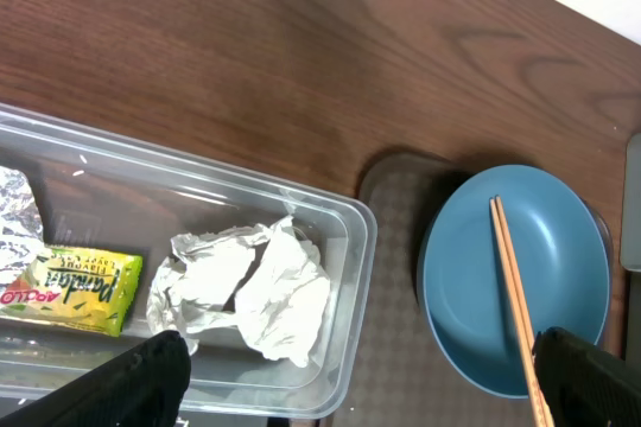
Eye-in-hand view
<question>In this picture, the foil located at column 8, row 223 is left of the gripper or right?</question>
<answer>Left</answer>
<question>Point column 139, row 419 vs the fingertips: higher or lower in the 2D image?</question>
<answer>Lower</answer>
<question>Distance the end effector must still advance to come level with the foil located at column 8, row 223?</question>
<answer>14.9 centimeters</answer>
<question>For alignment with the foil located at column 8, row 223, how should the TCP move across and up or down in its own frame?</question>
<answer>Left 22.8 centimeters and down 4.3 centimeters</answer>
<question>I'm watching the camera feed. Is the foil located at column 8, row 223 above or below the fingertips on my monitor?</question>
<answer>Above</answer>
